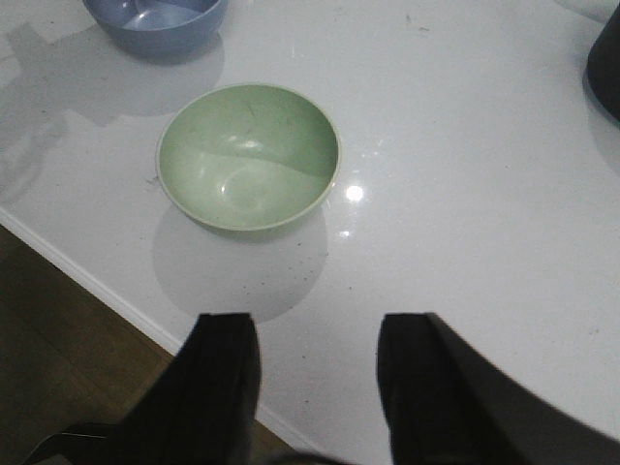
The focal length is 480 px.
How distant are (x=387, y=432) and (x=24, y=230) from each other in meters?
0.313

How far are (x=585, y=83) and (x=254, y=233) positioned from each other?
0.367 meters

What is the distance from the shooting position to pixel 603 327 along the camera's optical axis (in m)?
0.349

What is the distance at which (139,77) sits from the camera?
0.460m

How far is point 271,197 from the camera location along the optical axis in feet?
1.275

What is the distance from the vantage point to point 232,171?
1.292ft

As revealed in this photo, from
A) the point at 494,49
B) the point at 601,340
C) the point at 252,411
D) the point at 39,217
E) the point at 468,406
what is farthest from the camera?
the point at 494,49

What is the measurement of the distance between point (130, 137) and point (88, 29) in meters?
0.152

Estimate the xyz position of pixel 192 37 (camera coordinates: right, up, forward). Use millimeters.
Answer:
(-102, 164, 428)

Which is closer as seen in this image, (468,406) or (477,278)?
(468,406)

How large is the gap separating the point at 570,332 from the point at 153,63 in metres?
0.430

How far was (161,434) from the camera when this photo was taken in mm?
75

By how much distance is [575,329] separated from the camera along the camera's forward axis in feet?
1.140

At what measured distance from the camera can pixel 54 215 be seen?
38.6 centimetres

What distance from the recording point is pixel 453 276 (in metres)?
0.366

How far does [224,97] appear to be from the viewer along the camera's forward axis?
37.5 cm

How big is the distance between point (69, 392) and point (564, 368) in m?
1.048

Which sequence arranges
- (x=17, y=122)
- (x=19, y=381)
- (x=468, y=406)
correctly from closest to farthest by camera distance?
(x=468, y=406) < (x=17, y=122) < (x=19, y=381)

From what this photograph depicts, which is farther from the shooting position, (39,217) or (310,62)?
(310,62)

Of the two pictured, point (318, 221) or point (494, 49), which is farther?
point (494, 49)

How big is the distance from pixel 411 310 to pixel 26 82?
0.407 metres

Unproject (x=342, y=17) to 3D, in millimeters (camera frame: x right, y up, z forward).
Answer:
(38, 215, 507)

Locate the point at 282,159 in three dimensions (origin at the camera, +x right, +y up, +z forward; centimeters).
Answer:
(-2.1, 5.2, 40.2)
